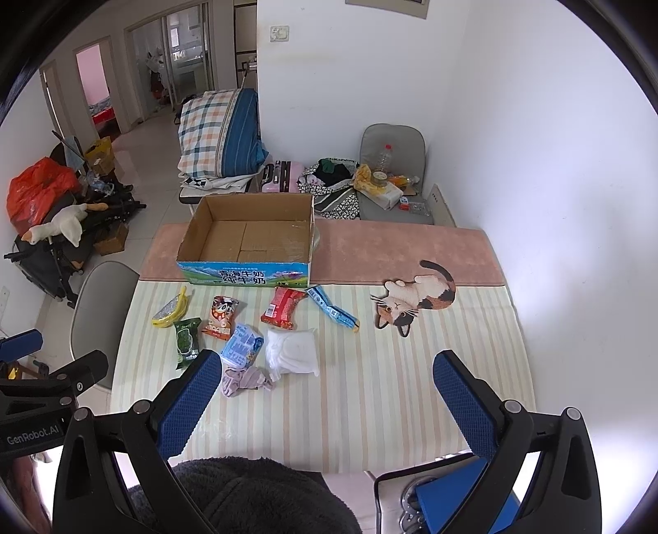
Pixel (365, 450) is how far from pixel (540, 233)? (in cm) ~75 cm
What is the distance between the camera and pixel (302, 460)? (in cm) ~43 cm
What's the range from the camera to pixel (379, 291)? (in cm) ~66 cm
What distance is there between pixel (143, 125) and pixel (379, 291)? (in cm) ~486 cm
